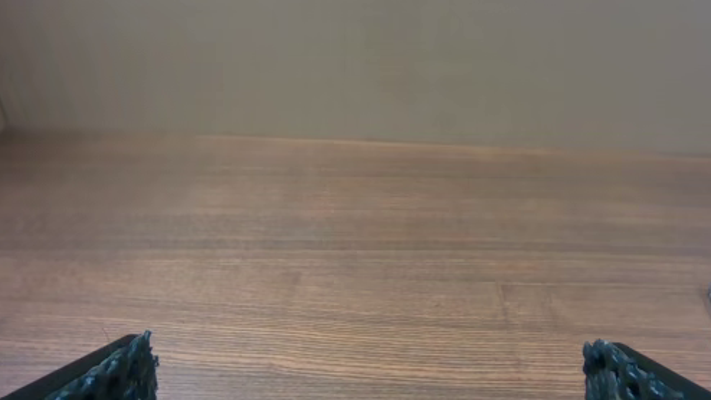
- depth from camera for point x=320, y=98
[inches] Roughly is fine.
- 24 inches
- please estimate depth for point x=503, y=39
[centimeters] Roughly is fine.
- 55 centimeters
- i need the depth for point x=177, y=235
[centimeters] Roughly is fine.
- 44 centimeters
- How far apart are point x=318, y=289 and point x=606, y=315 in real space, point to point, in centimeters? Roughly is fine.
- 22 centimeters
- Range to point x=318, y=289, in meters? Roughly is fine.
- 0.37 meters
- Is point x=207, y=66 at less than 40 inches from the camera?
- Yes
